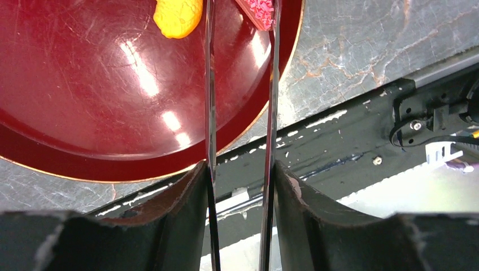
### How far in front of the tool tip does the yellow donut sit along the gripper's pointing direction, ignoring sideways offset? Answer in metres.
0.101m

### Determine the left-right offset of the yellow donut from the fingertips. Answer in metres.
0.046m to the left

